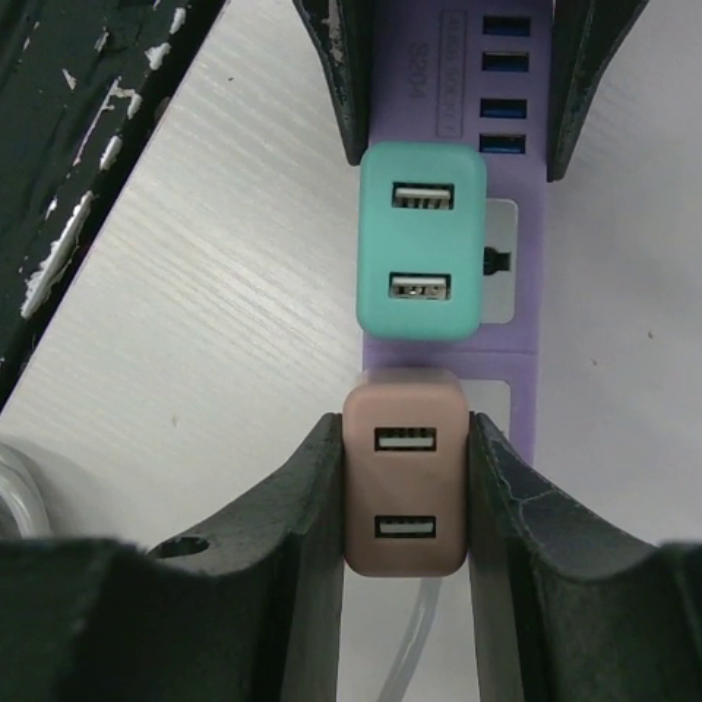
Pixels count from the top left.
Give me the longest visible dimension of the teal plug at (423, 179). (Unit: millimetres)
I'd say 39 millimetres.
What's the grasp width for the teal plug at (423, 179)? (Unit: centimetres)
2.5 centimetres wide.
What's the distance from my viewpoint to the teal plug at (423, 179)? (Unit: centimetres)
It's about 12.5 centimetres away.
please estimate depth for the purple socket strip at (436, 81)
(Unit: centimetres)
I'd say 16.7 centimetres.
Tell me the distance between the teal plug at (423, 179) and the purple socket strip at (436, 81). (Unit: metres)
Looks like 0.057 metres.
